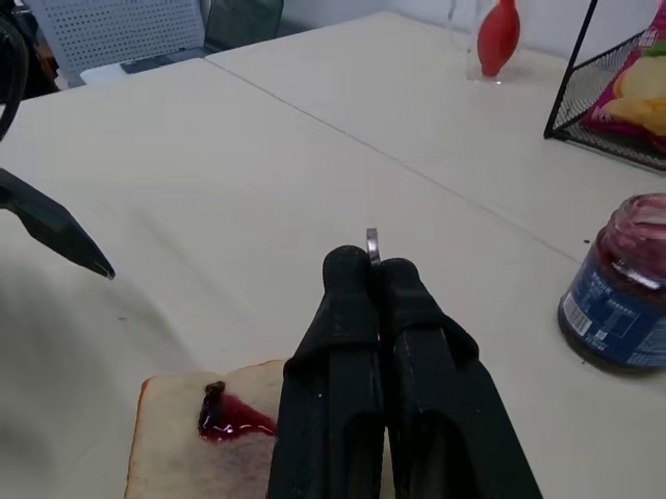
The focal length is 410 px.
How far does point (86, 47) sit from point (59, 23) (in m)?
0.07

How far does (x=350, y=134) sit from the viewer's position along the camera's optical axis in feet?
1.41

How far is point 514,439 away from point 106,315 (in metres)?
0.26

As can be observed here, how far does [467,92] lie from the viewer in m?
0.50

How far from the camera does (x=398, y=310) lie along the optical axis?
7.4 cm

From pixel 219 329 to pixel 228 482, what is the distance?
0.300 ft

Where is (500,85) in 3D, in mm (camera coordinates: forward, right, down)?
(512, 214, -205)

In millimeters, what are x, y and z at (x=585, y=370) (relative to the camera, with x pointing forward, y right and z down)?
(219, 138, 66)

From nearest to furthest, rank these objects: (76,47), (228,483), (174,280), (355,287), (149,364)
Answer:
1. (355,287)
2. (228,483)
3. (149,364)
4. (174,280)
5. (76,47)

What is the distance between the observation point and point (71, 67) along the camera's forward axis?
1.02 meters

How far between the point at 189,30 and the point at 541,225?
1149 millimetres

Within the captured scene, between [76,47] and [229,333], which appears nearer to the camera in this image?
[229,333]

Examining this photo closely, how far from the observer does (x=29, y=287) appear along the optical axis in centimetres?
27.4

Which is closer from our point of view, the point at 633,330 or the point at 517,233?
the point at 633,330

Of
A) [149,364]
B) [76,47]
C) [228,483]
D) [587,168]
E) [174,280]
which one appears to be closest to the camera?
[228,483]

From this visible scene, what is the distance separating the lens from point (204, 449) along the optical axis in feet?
0.60

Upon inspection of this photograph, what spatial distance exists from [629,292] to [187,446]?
21.7 centimetres

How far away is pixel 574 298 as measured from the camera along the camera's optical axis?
0.719ft

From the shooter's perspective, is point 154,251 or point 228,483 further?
point 154,251

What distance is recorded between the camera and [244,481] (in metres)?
0.17

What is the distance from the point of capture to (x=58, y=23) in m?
0.96

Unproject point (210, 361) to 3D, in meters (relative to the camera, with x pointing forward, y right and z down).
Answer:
(0.226, -0.066, 0.063)

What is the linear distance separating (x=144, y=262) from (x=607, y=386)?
29.4 centimetres
